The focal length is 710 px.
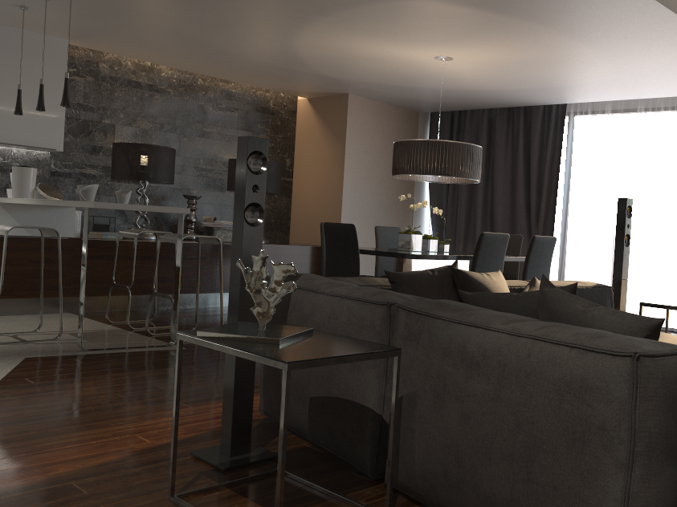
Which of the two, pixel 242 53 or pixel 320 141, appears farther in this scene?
pixel 320 141

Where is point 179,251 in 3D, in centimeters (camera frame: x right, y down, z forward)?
(-113, -2, 528)

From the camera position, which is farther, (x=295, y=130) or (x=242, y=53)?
(x=295, y=130)

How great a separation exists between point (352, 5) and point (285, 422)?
3.73m

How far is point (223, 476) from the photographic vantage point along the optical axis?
8.80 ft

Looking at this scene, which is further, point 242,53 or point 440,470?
point 242,53

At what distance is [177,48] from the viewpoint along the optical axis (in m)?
6.84

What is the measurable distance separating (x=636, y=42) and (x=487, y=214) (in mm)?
3860

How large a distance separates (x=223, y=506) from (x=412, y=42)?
173 inches

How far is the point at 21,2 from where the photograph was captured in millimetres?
5788

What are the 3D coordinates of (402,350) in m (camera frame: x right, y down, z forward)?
(0.22, 0.34, 2.46)

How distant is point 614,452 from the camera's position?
1.70m

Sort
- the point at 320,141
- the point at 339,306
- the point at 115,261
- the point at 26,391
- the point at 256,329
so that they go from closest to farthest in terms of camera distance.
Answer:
the point at 256,329 → the point at 339,306 → the point at 26,391 → the point at 115,261 → the point at 320,141

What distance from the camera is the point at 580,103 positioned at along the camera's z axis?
8.14 meters

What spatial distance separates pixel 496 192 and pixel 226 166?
10.7ft

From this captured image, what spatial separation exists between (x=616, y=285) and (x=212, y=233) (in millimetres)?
4602

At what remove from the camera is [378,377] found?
2.62 metres

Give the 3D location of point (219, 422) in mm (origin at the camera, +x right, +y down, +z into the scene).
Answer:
(-542, 782, 3392)

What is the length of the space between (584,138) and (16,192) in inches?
232

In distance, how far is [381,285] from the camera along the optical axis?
3564mm

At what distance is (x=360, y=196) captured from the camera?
859 centimetres

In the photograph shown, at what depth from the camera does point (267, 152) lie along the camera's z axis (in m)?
2.85

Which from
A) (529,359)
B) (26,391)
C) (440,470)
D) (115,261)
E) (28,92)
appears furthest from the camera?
(28,92)
